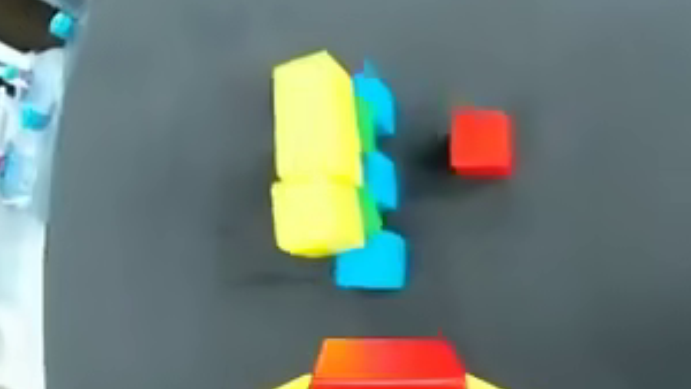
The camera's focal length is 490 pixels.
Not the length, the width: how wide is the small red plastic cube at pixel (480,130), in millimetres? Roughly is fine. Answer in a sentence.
My estimate is 33 mm.

